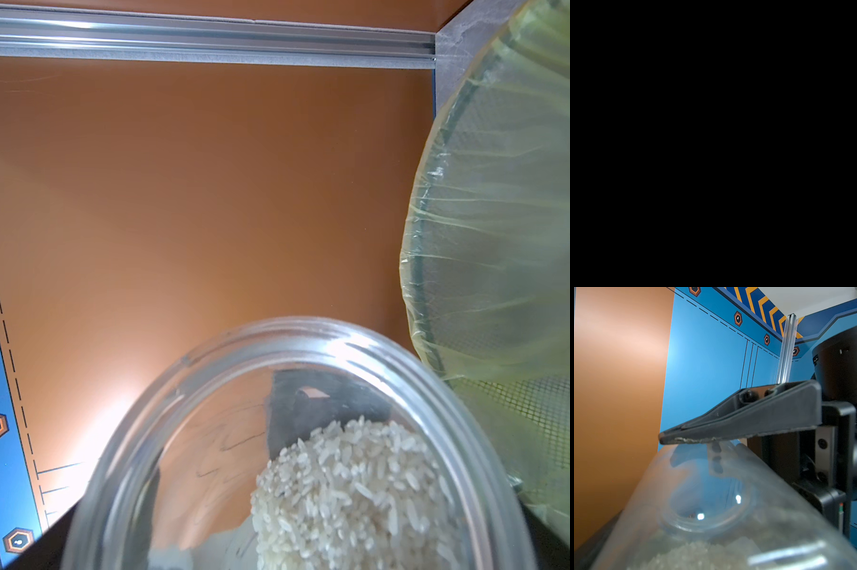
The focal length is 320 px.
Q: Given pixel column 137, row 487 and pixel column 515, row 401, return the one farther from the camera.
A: Looks like pixel column 515, row 401.
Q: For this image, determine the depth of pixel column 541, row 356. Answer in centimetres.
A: About 21.7 centimetres.
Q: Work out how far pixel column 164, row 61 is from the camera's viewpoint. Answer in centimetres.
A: It's 51.4 centimetres away.
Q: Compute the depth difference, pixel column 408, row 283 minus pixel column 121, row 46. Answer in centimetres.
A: About -24.9 centimetres.
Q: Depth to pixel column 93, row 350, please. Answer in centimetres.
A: Approximately 55.0 centimetres.
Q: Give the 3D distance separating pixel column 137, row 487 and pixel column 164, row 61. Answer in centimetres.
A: My estimate is 59.4 centimetres.
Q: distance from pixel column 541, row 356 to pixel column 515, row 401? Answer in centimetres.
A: Straight line: 3.8 centimetres.
